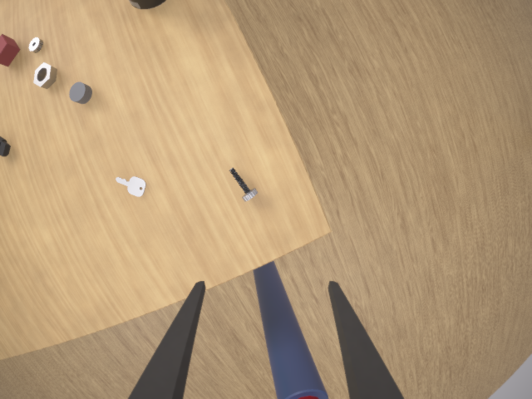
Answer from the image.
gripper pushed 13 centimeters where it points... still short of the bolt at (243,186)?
Yes
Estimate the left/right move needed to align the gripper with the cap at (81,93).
Left 9.1 inches
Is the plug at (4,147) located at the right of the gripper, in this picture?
No
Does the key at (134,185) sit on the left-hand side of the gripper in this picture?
Yes
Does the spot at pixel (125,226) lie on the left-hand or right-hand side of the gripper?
Left
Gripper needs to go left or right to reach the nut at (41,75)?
Left
